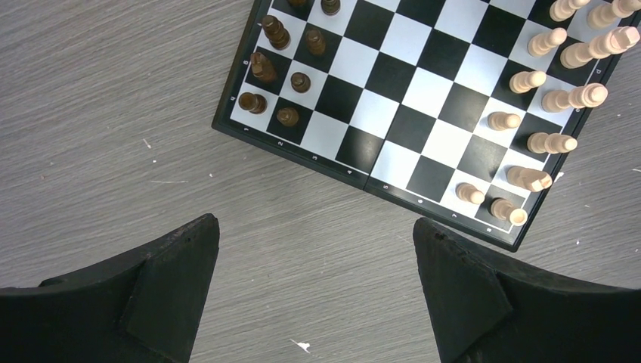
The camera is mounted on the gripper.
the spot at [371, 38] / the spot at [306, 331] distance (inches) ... 10.7
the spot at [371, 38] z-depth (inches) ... 10.2
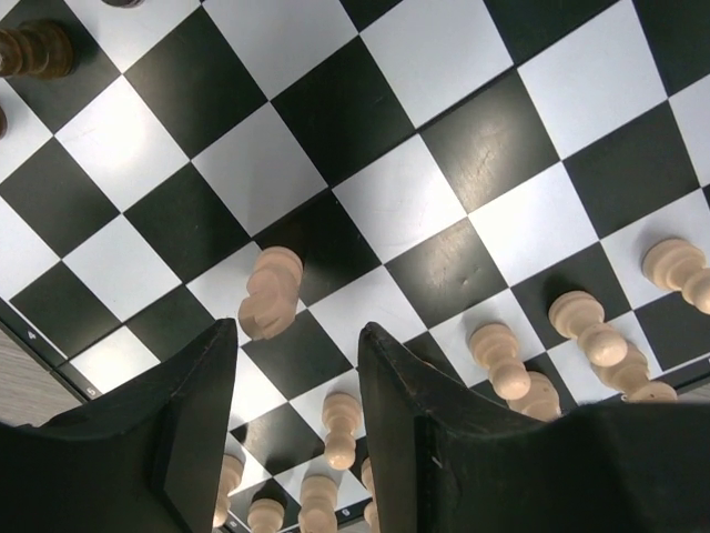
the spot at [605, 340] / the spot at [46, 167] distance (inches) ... 7.3
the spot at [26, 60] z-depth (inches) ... 4.6
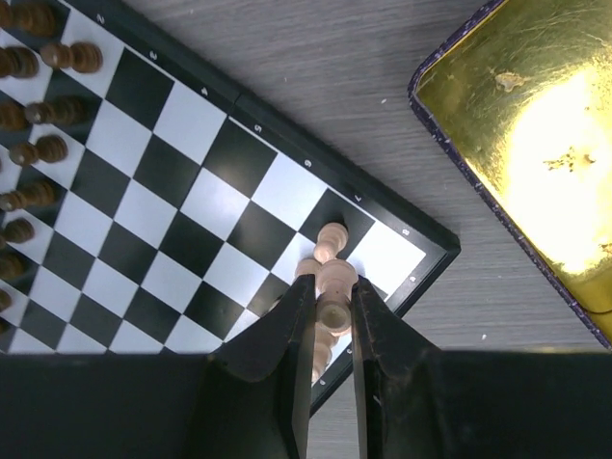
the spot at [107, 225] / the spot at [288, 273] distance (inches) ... 4.5
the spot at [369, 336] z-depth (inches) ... 3.5
